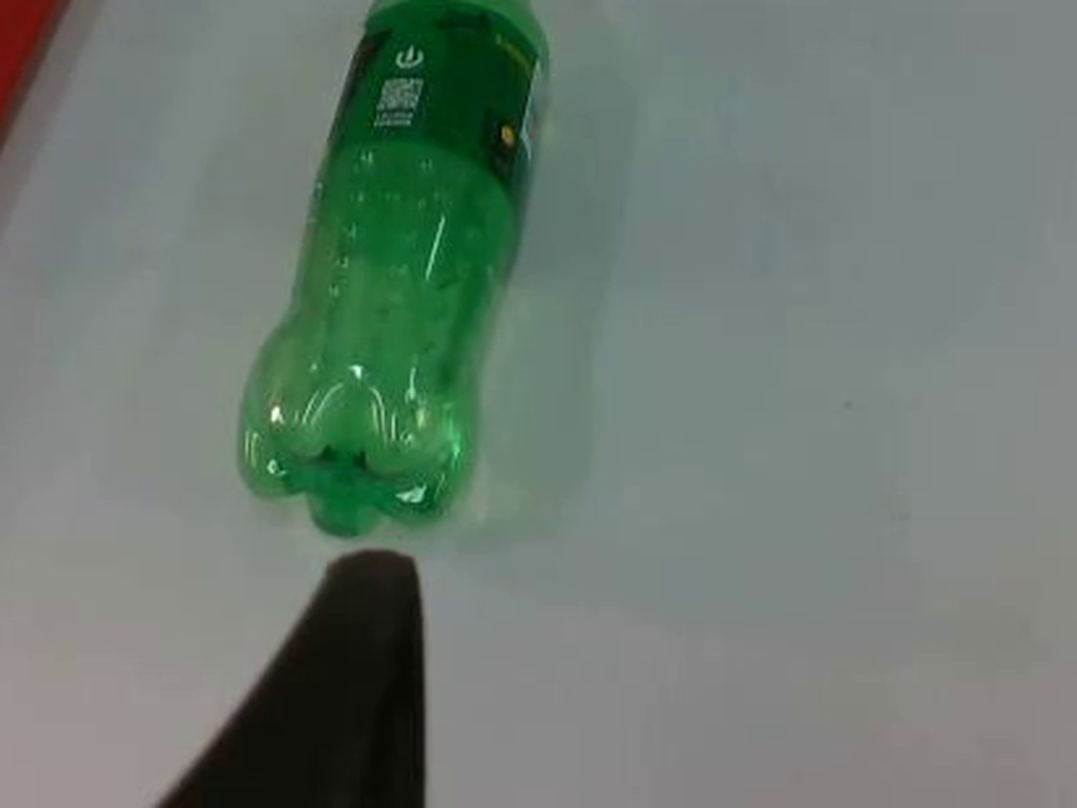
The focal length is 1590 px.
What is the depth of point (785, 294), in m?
0.487
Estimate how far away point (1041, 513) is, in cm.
43.7
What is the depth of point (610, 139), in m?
0.531
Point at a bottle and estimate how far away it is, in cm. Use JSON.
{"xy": [356, 422], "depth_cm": 40.9}
